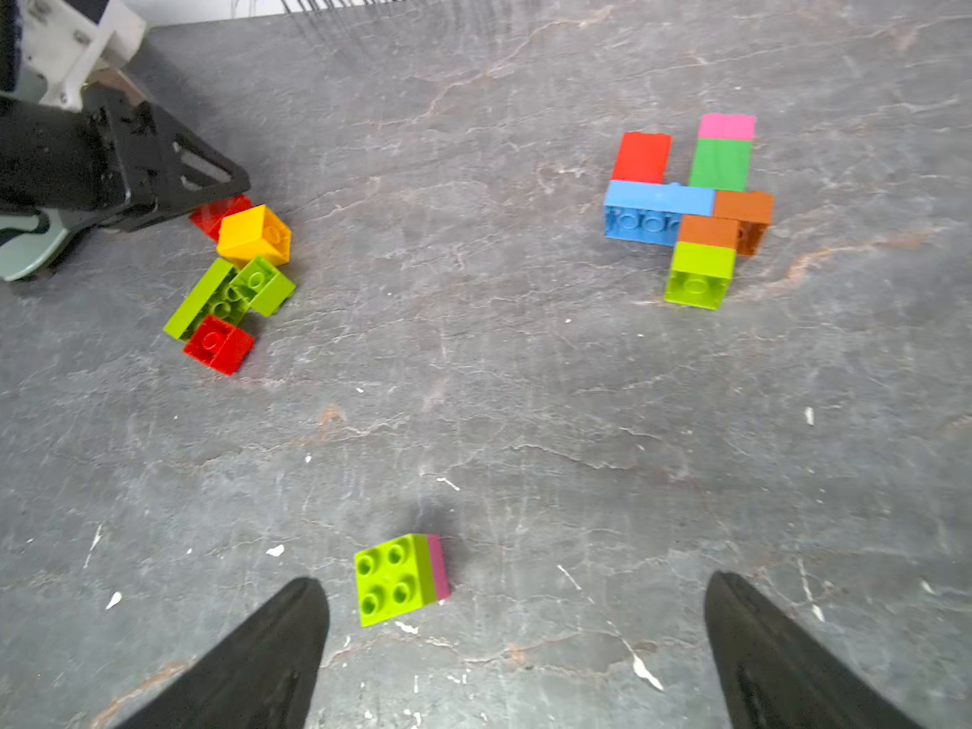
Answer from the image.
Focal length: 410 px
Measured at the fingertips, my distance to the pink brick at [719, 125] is 11.4 in.
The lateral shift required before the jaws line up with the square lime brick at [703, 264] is 4.1 in to the right.
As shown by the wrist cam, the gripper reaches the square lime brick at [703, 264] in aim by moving up.
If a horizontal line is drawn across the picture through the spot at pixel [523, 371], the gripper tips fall below it.
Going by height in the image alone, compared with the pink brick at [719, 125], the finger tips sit lower.
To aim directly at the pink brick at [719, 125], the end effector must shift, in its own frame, up.
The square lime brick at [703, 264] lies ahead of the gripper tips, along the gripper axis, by 6.6 in.
